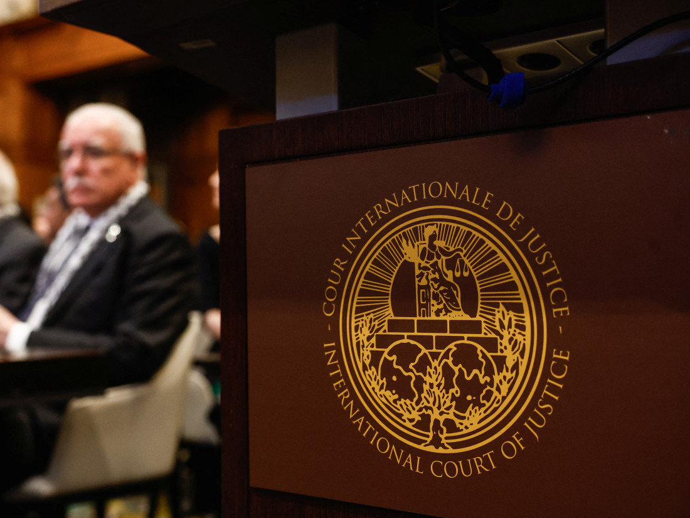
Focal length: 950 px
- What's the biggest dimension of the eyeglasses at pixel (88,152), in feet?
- 0.5 feet
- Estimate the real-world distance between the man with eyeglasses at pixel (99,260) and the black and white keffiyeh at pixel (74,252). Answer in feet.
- 0.5 feet
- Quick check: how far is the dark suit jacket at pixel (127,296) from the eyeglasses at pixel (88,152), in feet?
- 1.2 feet
